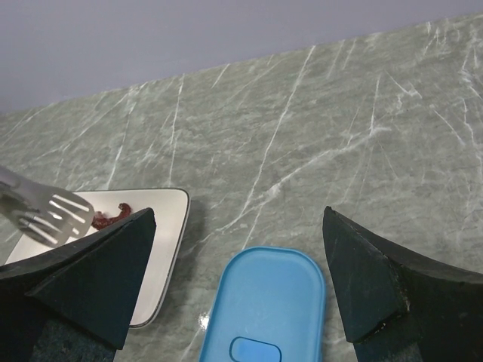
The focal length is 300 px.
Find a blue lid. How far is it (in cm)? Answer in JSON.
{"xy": [269, 307], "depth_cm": 26.8}
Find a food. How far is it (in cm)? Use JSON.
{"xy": [101, 220], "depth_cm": 37.3}
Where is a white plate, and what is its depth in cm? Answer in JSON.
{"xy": [170, 203], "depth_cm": 35.6}
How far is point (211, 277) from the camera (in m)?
0.31
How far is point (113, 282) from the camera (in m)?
0.10
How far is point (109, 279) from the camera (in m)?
0.10
